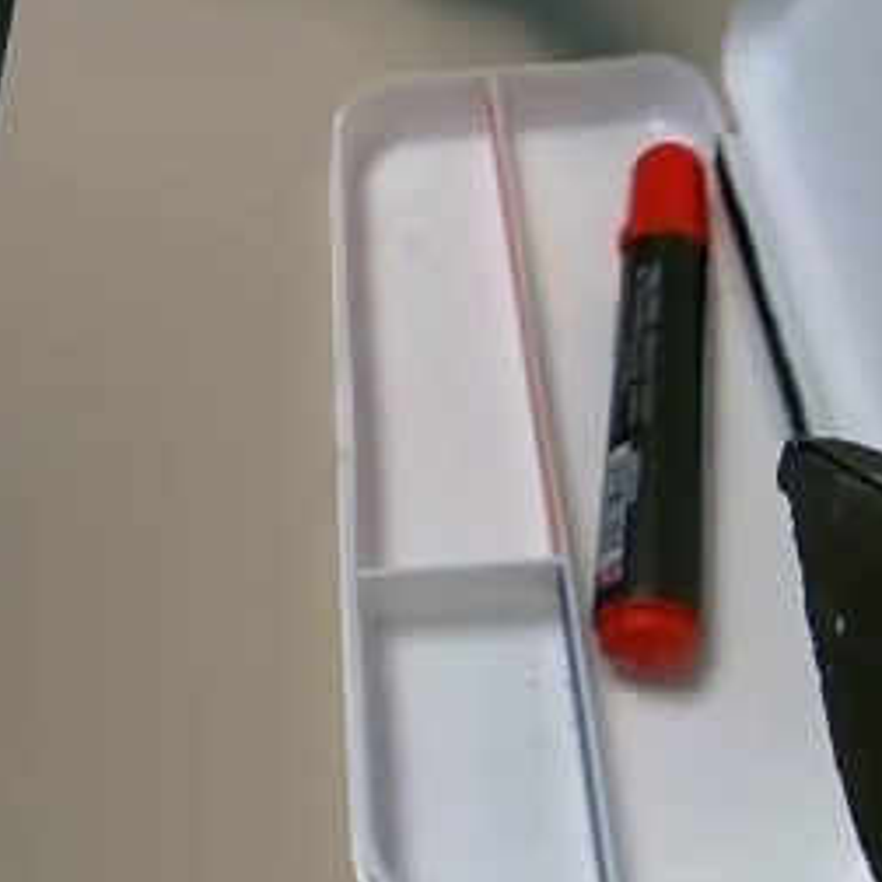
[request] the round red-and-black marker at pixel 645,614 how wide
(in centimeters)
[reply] 1.6
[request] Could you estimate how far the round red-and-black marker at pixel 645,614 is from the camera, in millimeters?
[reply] 231
